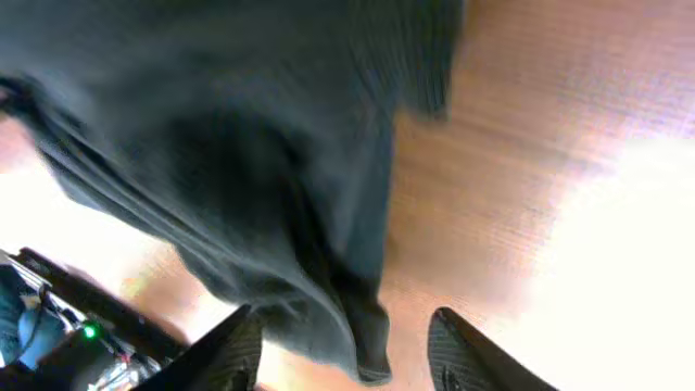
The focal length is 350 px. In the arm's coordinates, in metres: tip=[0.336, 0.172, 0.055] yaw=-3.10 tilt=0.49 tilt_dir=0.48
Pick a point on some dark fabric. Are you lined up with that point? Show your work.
Dark fabric: pixel (206, 108)
Going straight down, the gripper lands at: (418, 190)
Error right in the image ≈ -0.094 m
Error up in the image ≈ 0.024 m
Image right, in the arm's axes = (cos(yaw), sin(yaw)) = (cos(-3.10), sin(-3.10)) = (-0.999, -0.042)
Image up, in the arm's axes = (-sin(yaw), cos(yaw)) = (0.042, -0.999)
Move = error right × image right + error up × image up = -0.094 × (-0.999, -0.042) + 0.024 × (0.042, -0.999) = (0.095, -0.020) m
New position = tip + move = (0.336, 0.172) + (0.095, -0.020) = (0.431, 0.152) m
Distance to move = √(0.095² + (-0.020)²) = 0.097 m
Lined up (within 0.02 m)? 0.097 ≥ 0.02, so no
